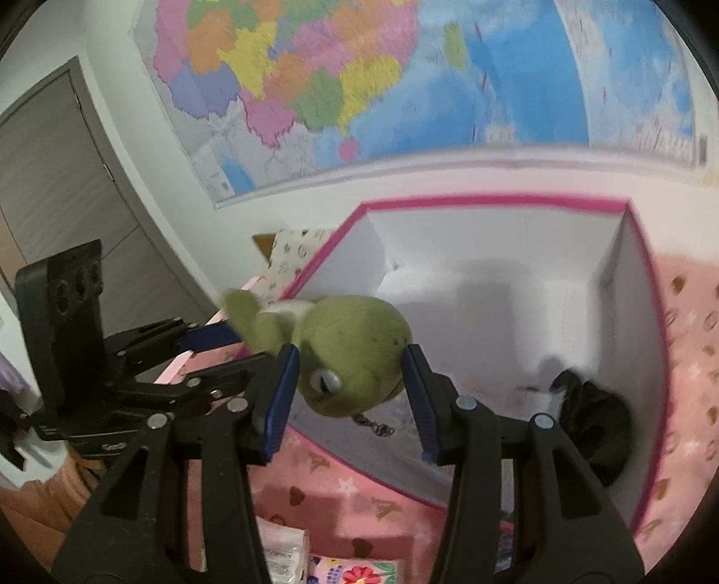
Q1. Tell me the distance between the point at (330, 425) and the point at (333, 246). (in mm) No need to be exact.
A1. Just about 180 millimeters.

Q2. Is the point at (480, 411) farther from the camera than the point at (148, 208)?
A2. No

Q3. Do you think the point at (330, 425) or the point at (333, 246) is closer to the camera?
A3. The point at (330, 425), I think.

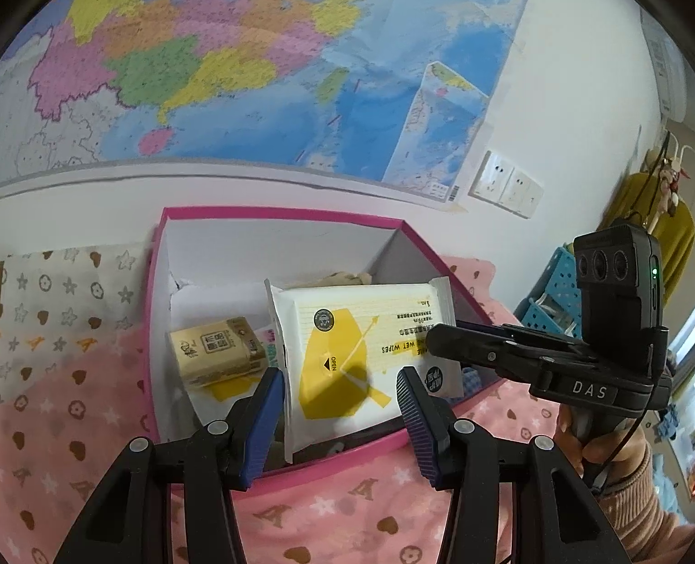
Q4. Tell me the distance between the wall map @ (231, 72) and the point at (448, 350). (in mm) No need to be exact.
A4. Just about 295 millimeters.

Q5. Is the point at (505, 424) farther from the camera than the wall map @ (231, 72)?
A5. Yes

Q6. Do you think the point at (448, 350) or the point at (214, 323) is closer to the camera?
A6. The point at (448, 350), I think.

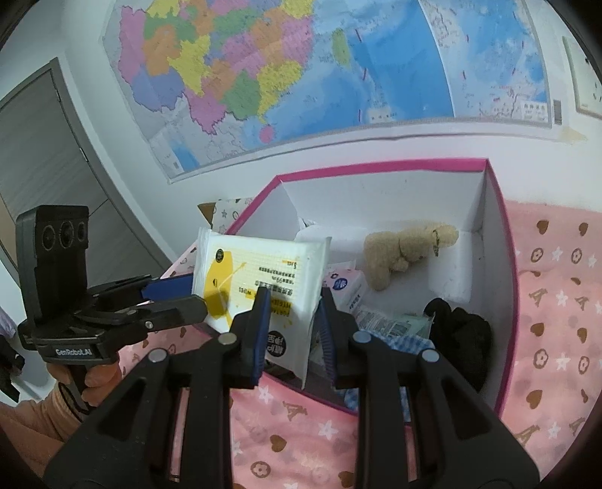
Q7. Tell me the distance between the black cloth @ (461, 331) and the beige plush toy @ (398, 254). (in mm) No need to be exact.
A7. Just about 122 millimeters.

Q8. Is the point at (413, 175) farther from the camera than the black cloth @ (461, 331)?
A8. Yes

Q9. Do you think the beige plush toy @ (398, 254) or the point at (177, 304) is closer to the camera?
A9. The point at (177, 304), I think.

